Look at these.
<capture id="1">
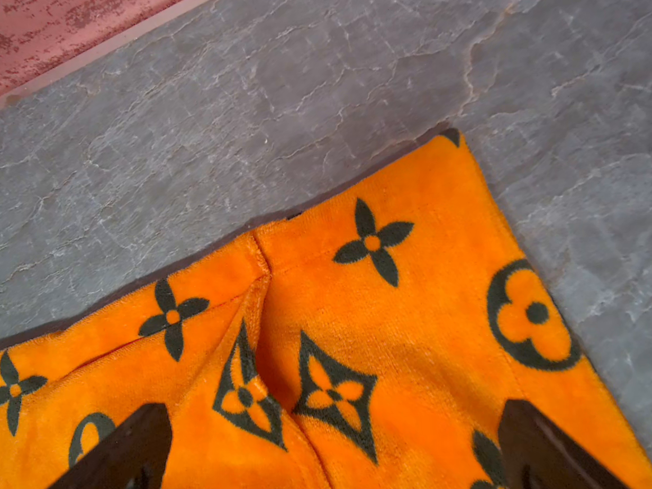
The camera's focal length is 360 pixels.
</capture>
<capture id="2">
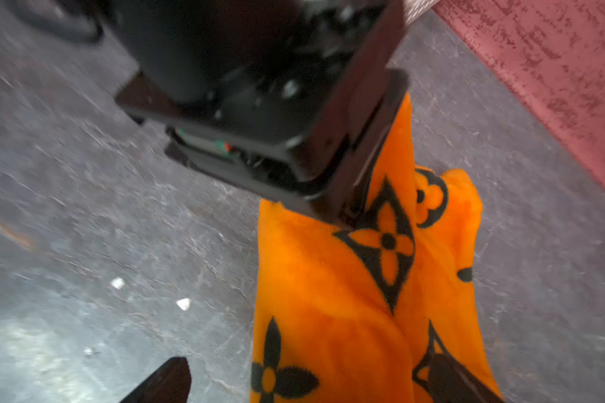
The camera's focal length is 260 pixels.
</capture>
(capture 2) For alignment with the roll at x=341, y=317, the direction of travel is right.
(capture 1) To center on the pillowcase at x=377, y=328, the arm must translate right.
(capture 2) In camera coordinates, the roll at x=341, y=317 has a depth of 13.4cm.
